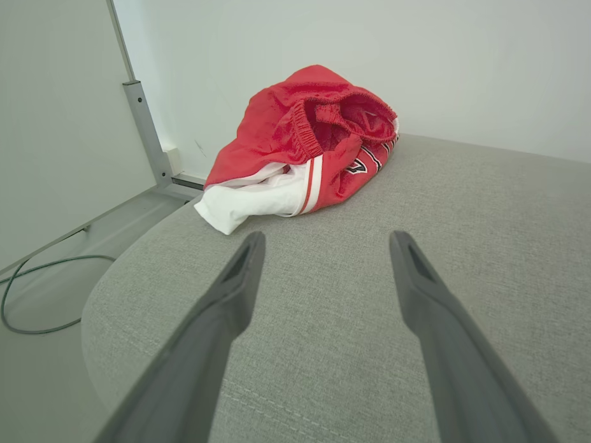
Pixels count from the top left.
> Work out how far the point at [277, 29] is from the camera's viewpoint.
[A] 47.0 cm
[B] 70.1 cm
[B]
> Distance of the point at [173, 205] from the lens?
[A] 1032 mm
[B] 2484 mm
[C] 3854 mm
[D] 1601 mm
[A]
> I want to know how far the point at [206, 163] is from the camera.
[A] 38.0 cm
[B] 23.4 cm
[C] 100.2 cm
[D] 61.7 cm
[C]
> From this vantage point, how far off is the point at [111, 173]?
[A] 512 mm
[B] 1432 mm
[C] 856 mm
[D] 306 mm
[C]
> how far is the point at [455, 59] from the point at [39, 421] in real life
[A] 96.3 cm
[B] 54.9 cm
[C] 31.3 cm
[A]
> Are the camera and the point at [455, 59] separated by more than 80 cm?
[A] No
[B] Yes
[A]
